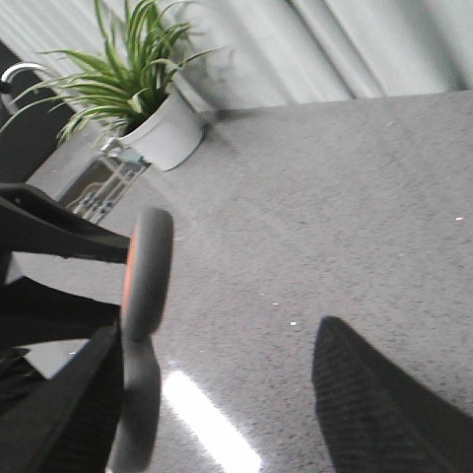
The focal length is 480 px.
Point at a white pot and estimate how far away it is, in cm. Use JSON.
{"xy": [167, 138], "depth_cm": 110.0}
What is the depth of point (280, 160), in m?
0.83
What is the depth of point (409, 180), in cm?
58.4
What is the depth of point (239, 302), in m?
0.63
